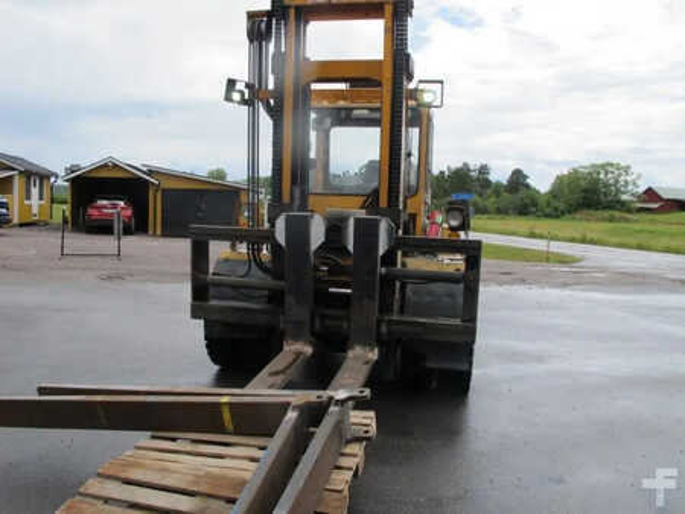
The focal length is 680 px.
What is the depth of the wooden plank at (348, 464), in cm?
356.8
